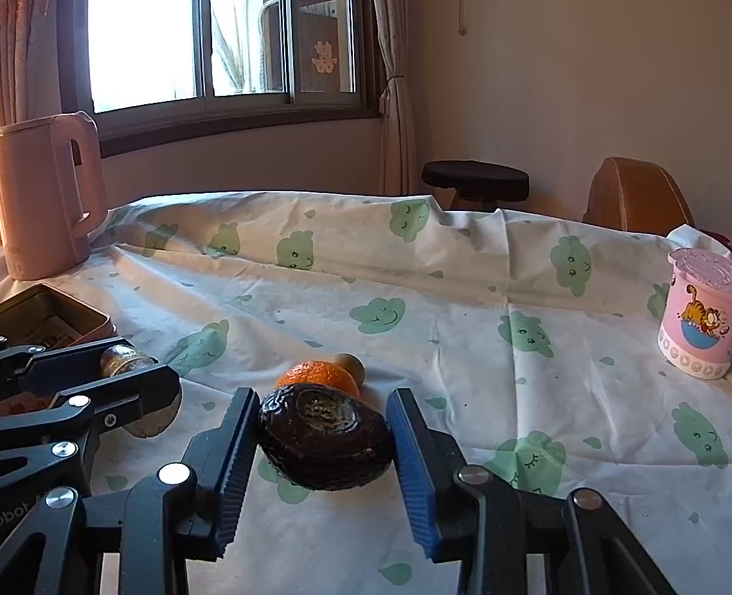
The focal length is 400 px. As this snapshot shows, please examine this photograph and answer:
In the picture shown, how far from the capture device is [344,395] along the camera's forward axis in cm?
12.1

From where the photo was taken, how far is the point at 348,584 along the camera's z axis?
134 millimetres

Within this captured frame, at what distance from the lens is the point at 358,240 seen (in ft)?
1.331

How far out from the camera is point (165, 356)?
0.270 m

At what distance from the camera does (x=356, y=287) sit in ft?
1.221

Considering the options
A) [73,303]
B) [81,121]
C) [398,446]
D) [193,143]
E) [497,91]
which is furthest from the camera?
[497,91]

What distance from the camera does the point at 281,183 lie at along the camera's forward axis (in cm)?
174.9

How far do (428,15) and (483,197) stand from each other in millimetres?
1326

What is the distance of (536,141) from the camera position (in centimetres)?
212.3

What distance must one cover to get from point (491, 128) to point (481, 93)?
0.772ft

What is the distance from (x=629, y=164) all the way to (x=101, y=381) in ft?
5.157

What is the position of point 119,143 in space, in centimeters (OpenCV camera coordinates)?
(-80.5, -52.0, 105.0)

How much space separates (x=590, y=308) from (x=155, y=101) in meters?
1.516

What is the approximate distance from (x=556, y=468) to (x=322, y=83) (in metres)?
2.240

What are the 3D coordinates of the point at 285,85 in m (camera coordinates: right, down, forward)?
(-0.372, -1.045, 1.718)

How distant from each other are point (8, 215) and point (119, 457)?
0.418 metres

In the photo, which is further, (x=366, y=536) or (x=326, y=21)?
(x=326, y=21)

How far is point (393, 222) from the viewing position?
0.410m

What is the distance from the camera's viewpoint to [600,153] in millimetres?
1929

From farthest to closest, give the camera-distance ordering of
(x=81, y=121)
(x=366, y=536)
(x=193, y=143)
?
(x=193, y=143) → (x=81, y=121) → (x=366, y=536)

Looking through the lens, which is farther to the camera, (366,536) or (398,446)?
(366,536)

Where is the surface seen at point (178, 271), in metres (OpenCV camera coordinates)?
(-0.202, -0.028, 0.392)

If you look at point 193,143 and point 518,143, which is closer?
point 193,143
